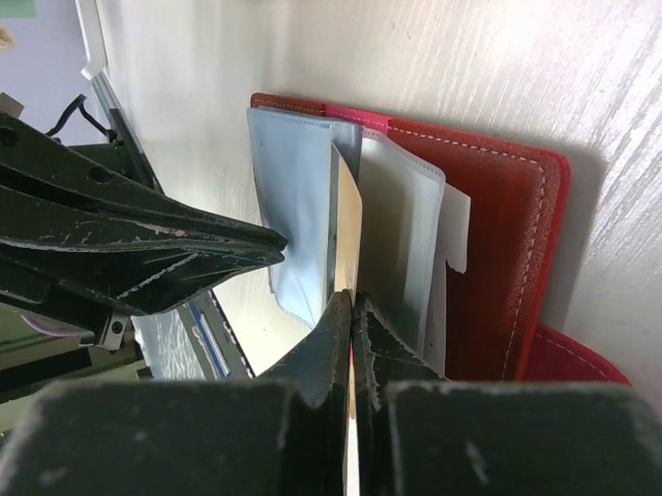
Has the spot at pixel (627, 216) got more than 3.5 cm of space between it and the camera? Yes.
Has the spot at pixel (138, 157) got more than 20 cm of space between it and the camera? Yes.
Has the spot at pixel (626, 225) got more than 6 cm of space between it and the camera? Yes.
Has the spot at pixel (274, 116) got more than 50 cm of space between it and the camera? No.
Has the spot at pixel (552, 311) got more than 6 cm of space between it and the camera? Yes.
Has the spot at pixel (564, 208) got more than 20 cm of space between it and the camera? No.
